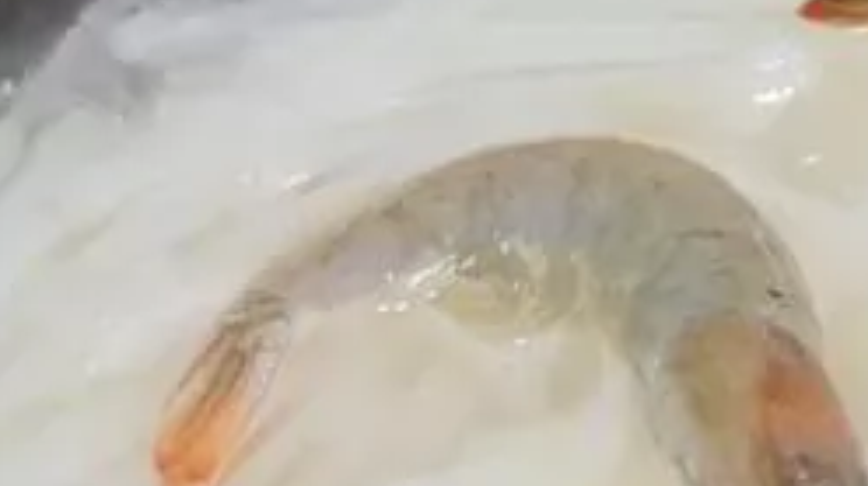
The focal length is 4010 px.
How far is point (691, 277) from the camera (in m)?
0.41
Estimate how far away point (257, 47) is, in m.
0.45
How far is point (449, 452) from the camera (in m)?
0.41
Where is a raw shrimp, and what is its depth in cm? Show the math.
Location: (645, 302)
Endpoints: (309, 239), (859, 456)
Size in pixels = √((859 - 309)² + (456 - 239)²) = 591 px
Actual size ≈ 6.0 cm
Distance = focal length · actual size / size in pixels = 4010 · 6.0 / 591 = 40.7 cm
